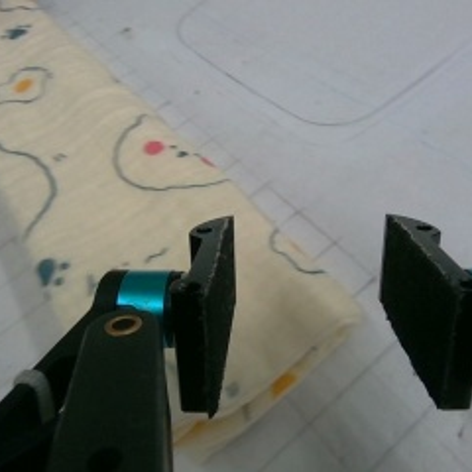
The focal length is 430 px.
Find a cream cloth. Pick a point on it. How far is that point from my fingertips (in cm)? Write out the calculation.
Where the fingertips would meet: at (298, 260), depth ≈ 11.2 cm
Cream cloth: at (107, 185), depth ≈ 16.3 cm
Forward = object depth − fingertip depth = 16.3 − 11.2 = 5.1 cm
Right of the fingertips ≈ -6.9 cm
Down from the fingertips ≈ -2.5 cm
Distance = √(forward² + right² + down²) = √(5.1² + (-6.9)² + (-2.5)²) = 8.9 cm
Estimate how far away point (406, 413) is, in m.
0.121
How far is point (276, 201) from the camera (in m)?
0.168
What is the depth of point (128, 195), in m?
0.159
